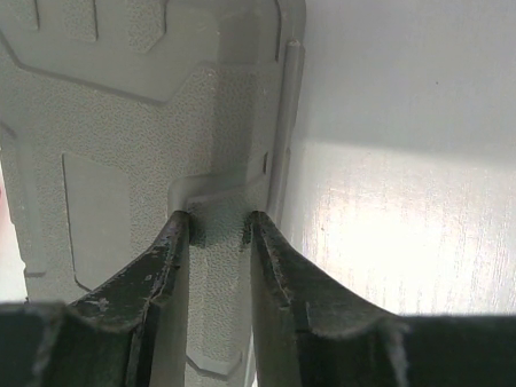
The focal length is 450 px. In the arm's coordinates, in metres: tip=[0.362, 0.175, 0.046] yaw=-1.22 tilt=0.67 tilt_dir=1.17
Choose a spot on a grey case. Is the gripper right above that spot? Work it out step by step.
Grey case: pixel (145, 72)
Spot straight below the gripper: (222, 219)
Offset right in the image: about -0.023 m
Offset up in the image: about 0.048 m
Image right, in the arm's axes = (cos(yaw), sin(yaw)) = (cos(-1.22), sin(-1.22)) = (0.344, -0.939)
Image up, in the arm's axes = (-sin(yaw), cos(yaw)) = (0.939, 0.344)
Move = offset right * image right + offset up * image up = -0.023 * (0.344, -0.939) + 0.048 * (0.939, 0.344) = (0.037, 0.038) m
Goal = tip + move = (0.362, 0.175) + (0.037, 0.038) = (0.399, 0.213) m
Length of the move = sqrt(0.037^2 + 0.038^2) = 0.053 m
Lined up (within 0.02 m)? 0.053 >= 0.02, so no
